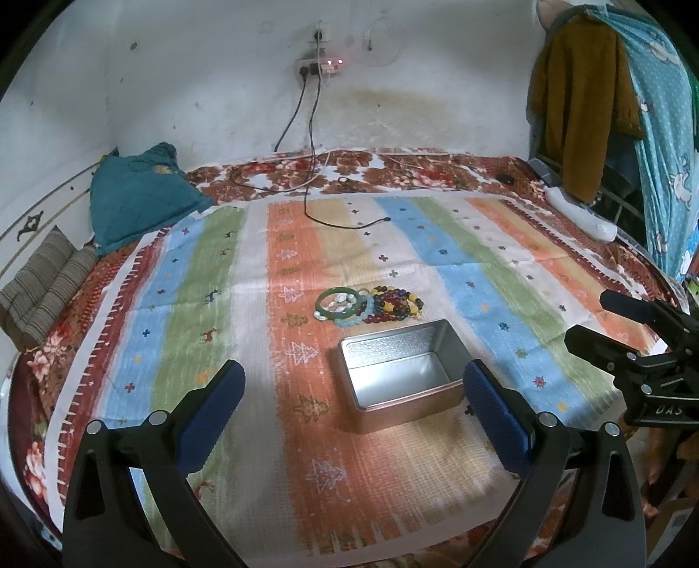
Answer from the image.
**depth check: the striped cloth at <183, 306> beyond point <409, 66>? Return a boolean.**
False

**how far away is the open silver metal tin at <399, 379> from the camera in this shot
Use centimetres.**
Approx. 32.7 cm.

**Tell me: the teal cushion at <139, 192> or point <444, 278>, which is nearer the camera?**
Point <444, 278>.

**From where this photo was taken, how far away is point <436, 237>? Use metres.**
Approx. 0.622 m.

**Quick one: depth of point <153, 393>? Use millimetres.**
Approx. 269 mm.

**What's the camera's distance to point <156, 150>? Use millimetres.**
Approx. 779 mm.

